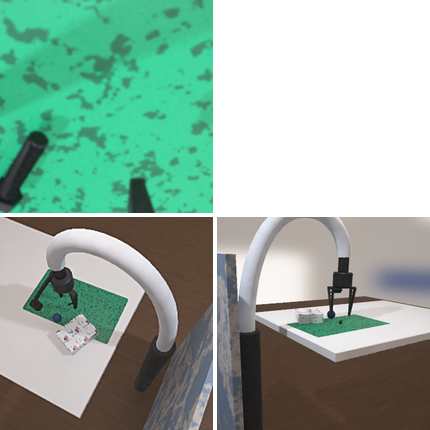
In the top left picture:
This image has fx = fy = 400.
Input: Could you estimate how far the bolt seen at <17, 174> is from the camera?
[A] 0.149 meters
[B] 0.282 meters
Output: A
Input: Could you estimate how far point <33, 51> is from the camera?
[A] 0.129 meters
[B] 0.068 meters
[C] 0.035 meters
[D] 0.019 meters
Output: A
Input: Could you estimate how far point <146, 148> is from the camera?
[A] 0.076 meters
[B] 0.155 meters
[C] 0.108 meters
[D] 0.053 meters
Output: B
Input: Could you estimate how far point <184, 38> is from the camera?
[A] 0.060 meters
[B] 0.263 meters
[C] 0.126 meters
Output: C
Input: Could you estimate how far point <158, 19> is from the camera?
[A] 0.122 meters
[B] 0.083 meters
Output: A
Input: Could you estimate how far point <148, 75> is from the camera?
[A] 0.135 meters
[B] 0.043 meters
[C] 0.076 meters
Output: A
